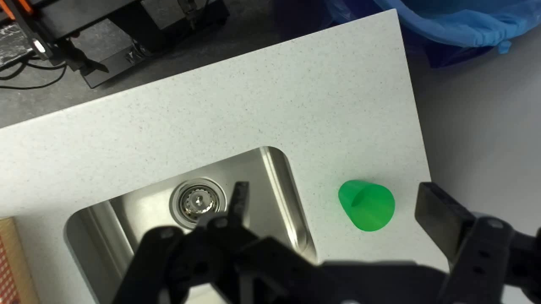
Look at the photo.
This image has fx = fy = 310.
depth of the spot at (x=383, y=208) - 50.3 cm
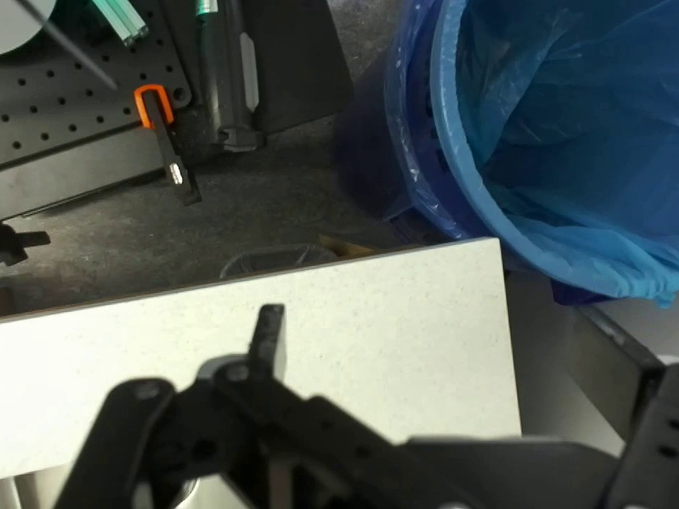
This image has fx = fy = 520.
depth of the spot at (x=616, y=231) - 76.2 cm
